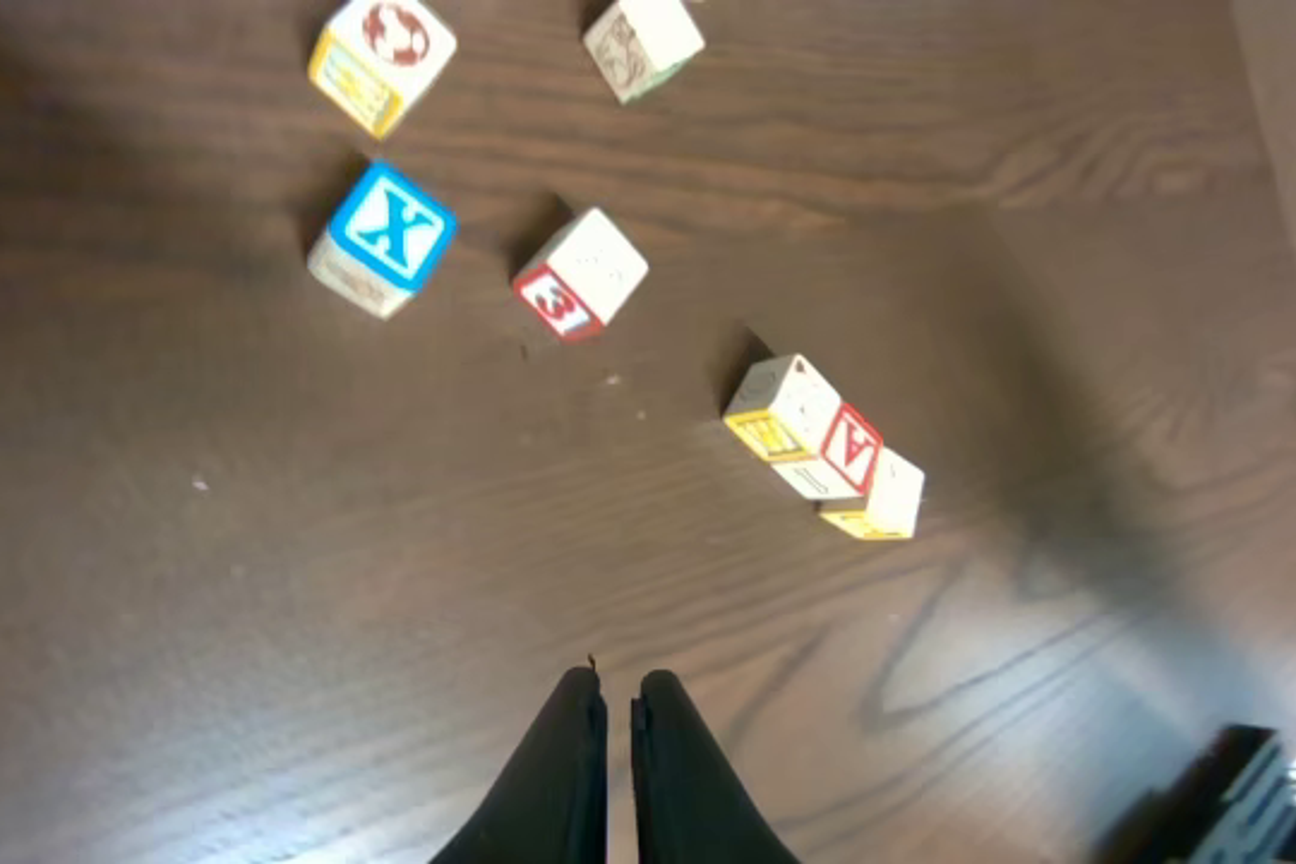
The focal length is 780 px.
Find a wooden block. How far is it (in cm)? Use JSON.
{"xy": [879, 517], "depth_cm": 32.9}
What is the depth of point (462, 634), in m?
0.256
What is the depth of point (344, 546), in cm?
24.0
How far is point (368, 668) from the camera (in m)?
0.239
